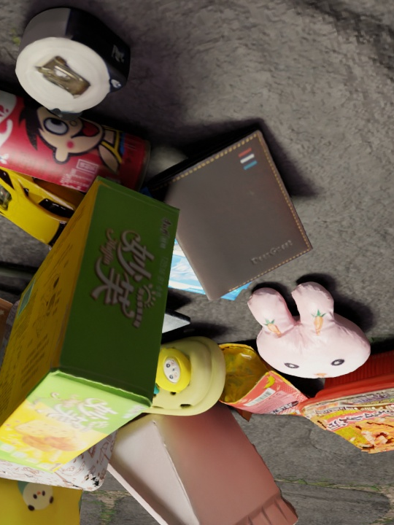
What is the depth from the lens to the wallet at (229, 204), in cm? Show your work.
Edges: (184, 161), (240, 290)
Actual span across the view ~ 11.2 cm
Apparent span = sqrt((240 - 184)**2 + (290 - 161)**2) = 141 px
Focal length ~ 670 px
Depth = focal length * actual span / apparent span = 670 * 11.2 / 141 = 53.2 cm
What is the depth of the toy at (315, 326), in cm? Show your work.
Edges: (256, 342), (369, 342)
Actual span across the view ~ 12.2 cm
Apparent span = 369 - 256 = 113 px
Depth = focal length * actual span / apparent span = 670 * 12.2 / 113 = 72.3 cm
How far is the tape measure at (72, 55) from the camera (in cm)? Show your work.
Edges: (15, 62), (130, 62)
Actual span across the view ~ 7.6 cm
Apparent span = 130 - 15 = 115 px
Depth = focal length * actual span / apparent span = 670 * 7.6 / 115 = 44.3 cm
